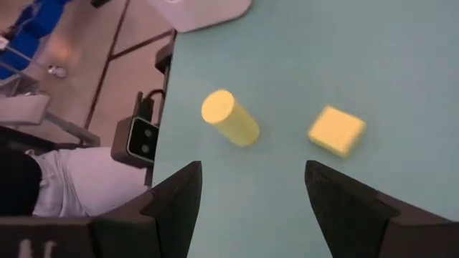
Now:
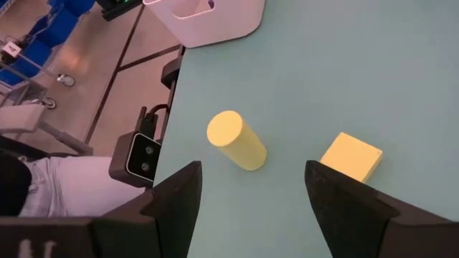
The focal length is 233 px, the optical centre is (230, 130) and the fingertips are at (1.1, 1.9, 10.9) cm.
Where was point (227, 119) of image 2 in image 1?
[219, 98]
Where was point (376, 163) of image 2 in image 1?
[360, 134]
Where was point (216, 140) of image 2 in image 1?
[210, 118]
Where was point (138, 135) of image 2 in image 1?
[137, 119]
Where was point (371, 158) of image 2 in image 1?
[355, 128]
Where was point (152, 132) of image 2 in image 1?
[149, 116]
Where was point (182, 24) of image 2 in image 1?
[174, 7]
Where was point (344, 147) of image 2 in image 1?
[330, 120]
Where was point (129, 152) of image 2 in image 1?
[129, 135]
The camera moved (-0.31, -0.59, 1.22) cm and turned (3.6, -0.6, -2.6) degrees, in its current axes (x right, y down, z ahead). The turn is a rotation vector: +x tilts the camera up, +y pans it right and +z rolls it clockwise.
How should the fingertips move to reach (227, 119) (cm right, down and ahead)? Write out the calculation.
Match in image 1: (219, 98)
Lens distortion: small
With the camera's turn undone = (219, 98) rotated by (-3.6, 0.6, 2.6) degrees = (223, 112)
Parallax in y = 112 - 119 = -7 px, too small to triangulate
Depth by eye ≈ 18.0 cm
Right of the camera = (x - centre x) * depth / focal length = (227 - 230) * 18.0 / 233 = -0.2 cm
Down from the camera = (y - centre y) * depth / focal length = (119 - 130) * 18.0 / 233 = -0.8 cm
From the fingertips = (right, down, depth) - fingertips = (-0.2, -0.8, 18.0) - (1.1, 1.9, 10.9) = (-1.3, -2.7, 7.1) cm
Would closing now pinch that exact spot? no
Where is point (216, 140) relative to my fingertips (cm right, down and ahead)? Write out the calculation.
Match in image 1: (210, 118)
Lens distortion: small
With the camera's turn undone = (210, 118) rotated by (-3.6, 0.6, 2.6) degrees = (213, 132)
Parallax in y = 132 - 140 = -8 px, too small to triangulate
Depth by eye ≈ 17.6 cm
Right of the camera = (x - centre x) * depth / focal length = (216 - 230) * 17.6 / 233 = -1.1 cm
Down from the camera = (y - centre y) * depth / focal length = (140 - 130) * 17.6 / 233 = 0.8 cm
From the fingertips = (right, down, depth) - fingertips = (-1.1, 0.8, 17.6) - (1.1, 1.9, 10.9) = (-2.2, -1.1, 6.7) cm
Would closing now pinch that exact spot? no
